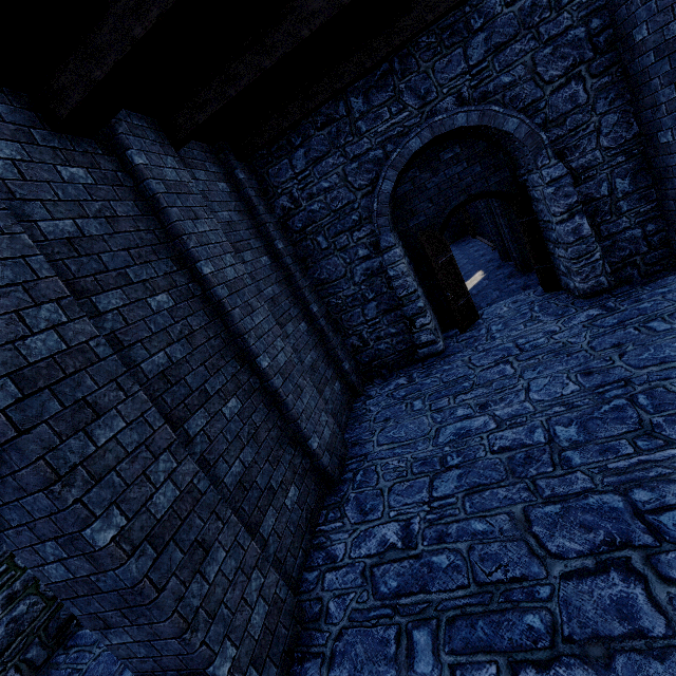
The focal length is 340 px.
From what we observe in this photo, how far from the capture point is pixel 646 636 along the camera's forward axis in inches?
91.3

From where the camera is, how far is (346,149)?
21.9ft

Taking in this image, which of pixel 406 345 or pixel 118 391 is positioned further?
pixel 406 345

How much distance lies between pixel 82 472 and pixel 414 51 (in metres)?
7.59

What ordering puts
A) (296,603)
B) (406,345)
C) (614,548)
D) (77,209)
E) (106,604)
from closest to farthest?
(106,604) < (614,548) < (77,209) < (296,603) < (406,345)

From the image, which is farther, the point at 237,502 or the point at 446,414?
the point at 446,414

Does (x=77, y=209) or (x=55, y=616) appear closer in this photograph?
(x=77, y=209)

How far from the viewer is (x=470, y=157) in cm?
739

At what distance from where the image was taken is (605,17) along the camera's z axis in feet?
17.3

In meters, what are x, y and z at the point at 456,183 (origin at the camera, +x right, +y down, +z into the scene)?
(2.68, -3.49, 7.61)

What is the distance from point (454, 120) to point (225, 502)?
6990mm

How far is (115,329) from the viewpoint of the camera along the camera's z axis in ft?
10.6

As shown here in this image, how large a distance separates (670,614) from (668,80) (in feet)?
21.8

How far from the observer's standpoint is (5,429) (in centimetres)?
210

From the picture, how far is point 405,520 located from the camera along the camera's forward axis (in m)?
4.16

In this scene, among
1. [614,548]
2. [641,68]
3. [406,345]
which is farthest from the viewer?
[406,345]

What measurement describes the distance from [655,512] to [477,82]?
6655mm

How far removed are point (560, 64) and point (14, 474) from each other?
8.60 meters

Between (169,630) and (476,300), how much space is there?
961 cm

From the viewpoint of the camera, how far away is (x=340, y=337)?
8.07 meters

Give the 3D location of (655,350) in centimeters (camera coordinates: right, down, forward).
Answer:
(437, 17, 466)

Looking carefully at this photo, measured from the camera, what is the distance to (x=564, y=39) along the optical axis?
5.46m

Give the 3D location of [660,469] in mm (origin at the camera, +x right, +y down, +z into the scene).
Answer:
(3092, 1260, 3238)
